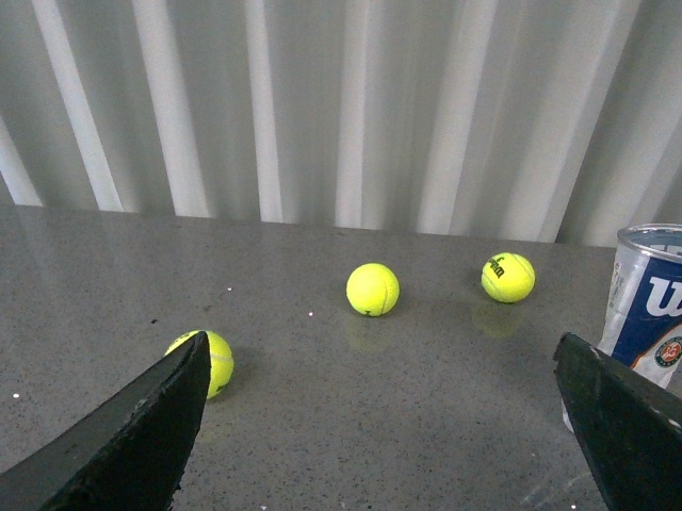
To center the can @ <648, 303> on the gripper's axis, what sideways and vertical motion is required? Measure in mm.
right 225 mm, down 118 mm
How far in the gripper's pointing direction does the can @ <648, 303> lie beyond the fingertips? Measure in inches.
7.2 in
